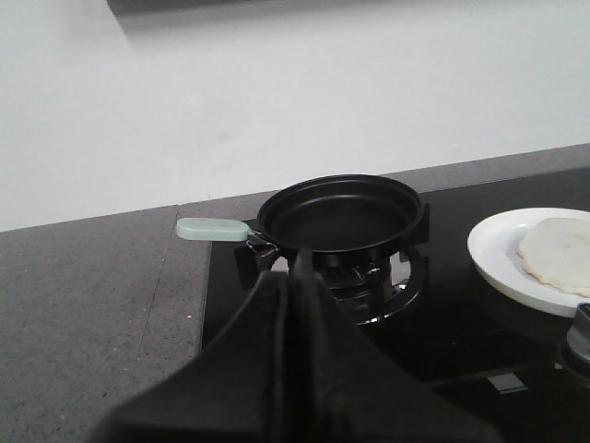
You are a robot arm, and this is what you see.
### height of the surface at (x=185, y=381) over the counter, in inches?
9.8 inches

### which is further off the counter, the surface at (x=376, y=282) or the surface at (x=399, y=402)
the surface at (x=399, y=402)

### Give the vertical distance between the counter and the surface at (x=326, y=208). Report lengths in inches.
2.5 inches

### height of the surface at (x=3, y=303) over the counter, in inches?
0.0 inches

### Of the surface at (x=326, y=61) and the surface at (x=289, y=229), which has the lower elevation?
the surface at (x=289, y=229)

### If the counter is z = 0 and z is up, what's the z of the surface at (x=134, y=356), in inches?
0.0 inches

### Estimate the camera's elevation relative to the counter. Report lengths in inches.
11.7 inches

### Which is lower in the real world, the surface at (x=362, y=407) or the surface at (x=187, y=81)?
the surface at (x=187, y=81)

